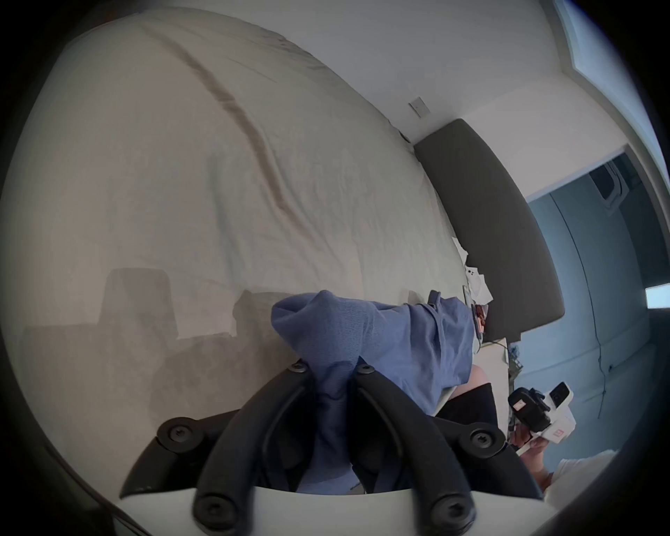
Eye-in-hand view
the spot at pixel 176,348 camera range ... 8.8 cm.
viewer distance to the spot at pixel 427,266 ... 43.2 cm.
nearer the camera, the spot at pixel 333,182 or the spot at pixel 459,155 ... The spot at pixel 333,182.
distant one of the spot at pixel 486,242, the spot at pixel 292,118 ... The spot at pixel 486,242.
the spot at pixel 276,406 range from camera ... 5.8 cm.
